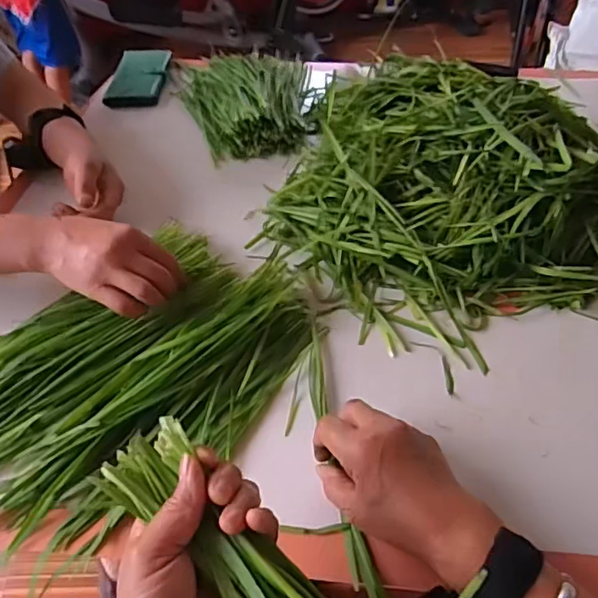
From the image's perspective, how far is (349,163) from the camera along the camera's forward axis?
0.60 m

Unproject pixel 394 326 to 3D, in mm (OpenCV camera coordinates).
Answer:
(92, 27, 530)

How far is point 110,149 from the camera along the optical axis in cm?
87.3

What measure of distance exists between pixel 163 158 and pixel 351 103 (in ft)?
1.12

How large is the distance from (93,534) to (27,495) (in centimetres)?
6.3

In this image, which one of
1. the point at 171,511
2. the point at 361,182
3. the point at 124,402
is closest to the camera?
the point at 171,511

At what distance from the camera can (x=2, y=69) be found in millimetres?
803

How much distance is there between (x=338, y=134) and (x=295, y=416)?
1.119 ft

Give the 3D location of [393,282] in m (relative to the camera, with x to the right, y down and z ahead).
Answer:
(0.098, -0.016, 0.571)

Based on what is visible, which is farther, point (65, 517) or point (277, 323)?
point (277, 323)

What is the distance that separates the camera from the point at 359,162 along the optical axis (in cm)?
59.0

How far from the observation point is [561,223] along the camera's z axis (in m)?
0.53

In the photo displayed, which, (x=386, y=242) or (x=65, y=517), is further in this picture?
(x=386, y=242)

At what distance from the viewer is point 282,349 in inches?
20.43

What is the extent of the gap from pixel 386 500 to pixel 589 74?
80.4cm

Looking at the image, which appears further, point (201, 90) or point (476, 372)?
point (201, 90)

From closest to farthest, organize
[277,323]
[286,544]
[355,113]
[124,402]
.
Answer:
[286,544] < [124,402] < [277,323] < [355,113]

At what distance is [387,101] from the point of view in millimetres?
637

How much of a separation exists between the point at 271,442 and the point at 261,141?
432 mm

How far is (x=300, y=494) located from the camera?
1.413ft

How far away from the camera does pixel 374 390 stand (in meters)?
0.49

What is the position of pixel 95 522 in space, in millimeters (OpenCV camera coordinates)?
(-154, 170, 424)

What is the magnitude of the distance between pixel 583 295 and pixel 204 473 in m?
0.41
